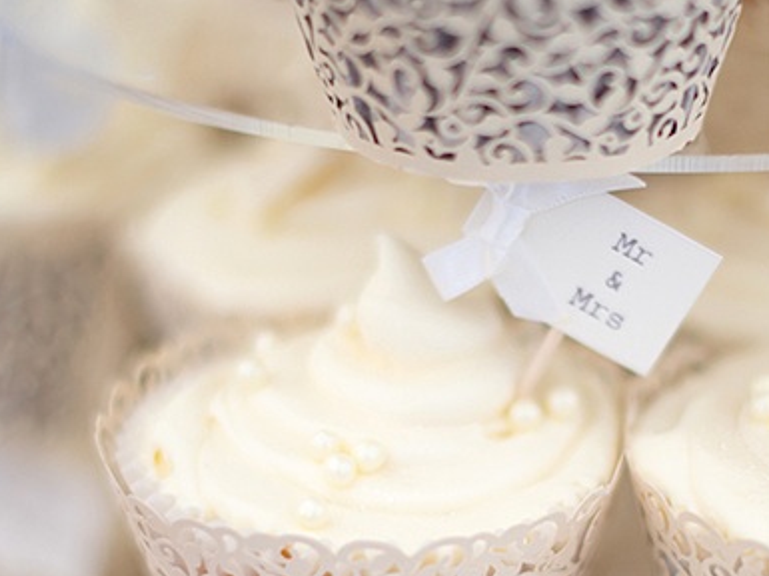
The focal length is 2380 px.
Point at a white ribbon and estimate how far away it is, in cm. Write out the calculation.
Position in the image: (504, 245)
Endpoints: (444, 299), (630, 175)
Span in pixels = √((630 − 444)² + (299 − 175)²) = 224 px
Real span ≈ 3.1 cm
Distance = focal length × real span ÷ span in pixels = 2380 × 3.1 ÷ 224 = 32.9 cm
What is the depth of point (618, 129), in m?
0.31
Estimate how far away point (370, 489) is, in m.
0.33
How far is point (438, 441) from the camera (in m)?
0.34
